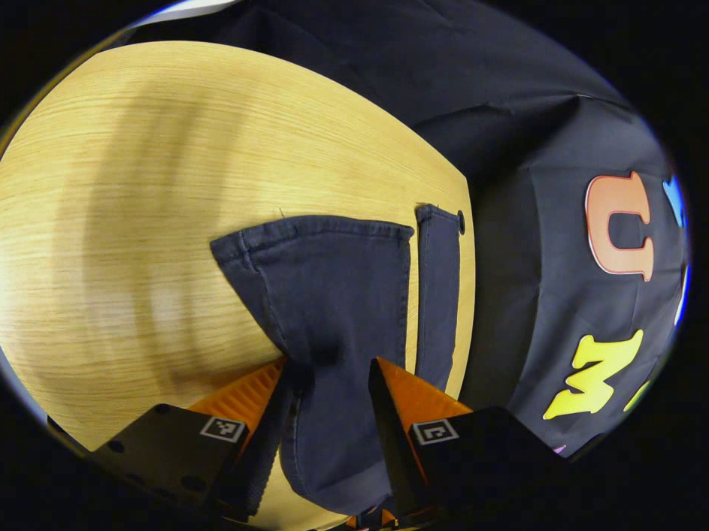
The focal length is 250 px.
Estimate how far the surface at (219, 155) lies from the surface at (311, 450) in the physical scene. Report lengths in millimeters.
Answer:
approx 245 mm
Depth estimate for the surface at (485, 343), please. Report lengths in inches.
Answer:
It's 23.6 in away.
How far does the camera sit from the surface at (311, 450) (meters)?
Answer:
It's 0.137 m away.
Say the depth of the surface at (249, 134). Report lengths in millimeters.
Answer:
The surface at (249, 134) sits about 113 mm away.
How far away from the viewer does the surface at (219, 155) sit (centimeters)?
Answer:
I'd estimate 10.1 cm.
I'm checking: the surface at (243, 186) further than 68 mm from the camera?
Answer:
Yes.
